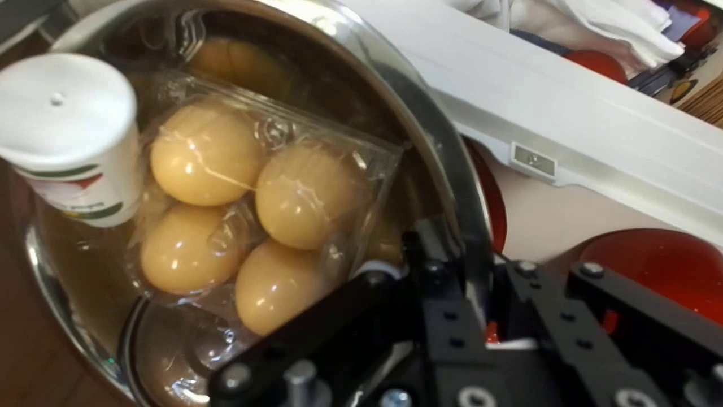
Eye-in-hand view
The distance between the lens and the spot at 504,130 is eighteen centimetres.
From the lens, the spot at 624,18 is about thirty-five centimetres away.
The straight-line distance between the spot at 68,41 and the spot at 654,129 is twenty-six centimetres.
